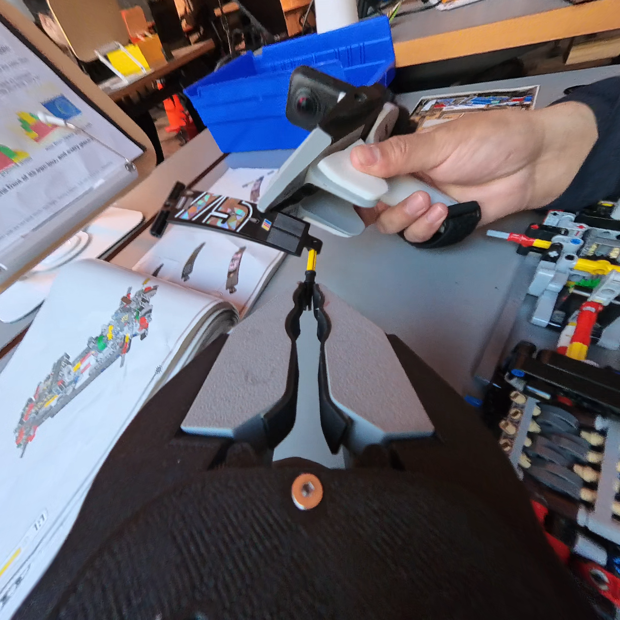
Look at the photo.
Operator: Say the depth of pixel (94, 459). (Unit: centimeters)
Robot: 17.0 cm.
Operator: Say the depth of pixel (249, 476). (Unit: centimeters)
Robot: 5.2 cm.
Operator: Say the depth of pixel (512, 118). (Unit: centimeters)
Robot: 16.1 cm.
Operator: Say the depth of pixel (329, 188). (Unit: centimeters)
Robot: 16.3 cm.
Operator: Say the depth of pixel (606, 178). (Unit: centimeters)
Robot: 17.1 cm.
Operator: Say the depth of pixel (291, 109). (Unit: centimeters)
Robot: 24.3 cm.
